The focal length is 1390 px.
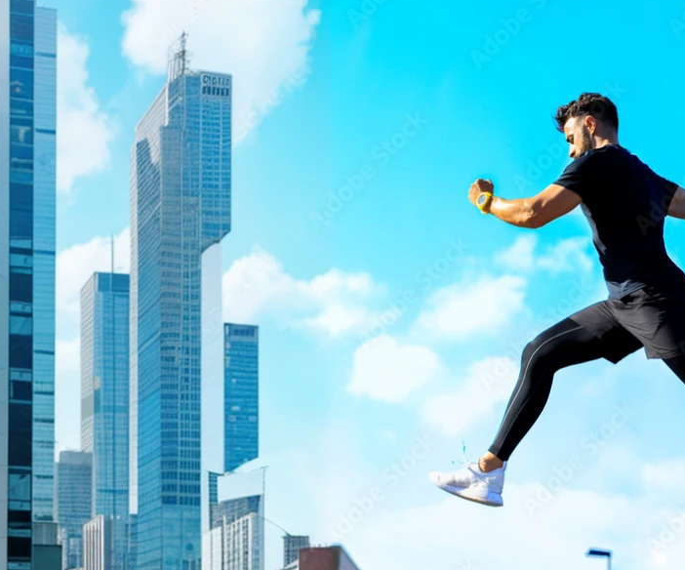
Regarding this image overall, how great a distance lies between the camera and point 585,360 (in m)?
5.75

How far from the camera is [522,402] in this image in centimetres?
584

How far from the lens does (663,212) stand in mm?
5600

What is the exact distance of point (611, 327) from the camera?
18.5 feet

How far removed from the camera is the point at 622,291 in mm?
5552

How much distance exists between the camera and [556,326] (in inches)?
229

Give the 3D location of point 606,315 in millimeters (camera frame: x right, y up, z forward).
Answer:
(1083, -126, 5656)

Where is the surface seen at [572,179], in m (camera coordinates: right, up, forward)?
(0.92, 0.42, 5.56)

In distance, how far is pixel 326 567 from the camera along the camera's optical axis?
979cm

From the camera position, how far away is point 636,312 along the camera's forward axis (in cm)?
549

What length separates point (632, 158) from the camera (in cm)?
564

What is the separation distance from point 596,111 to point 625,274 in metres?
0.74

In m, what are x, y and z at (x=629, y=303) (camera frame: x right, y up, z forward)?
(1.15, -0.07, 5.53)
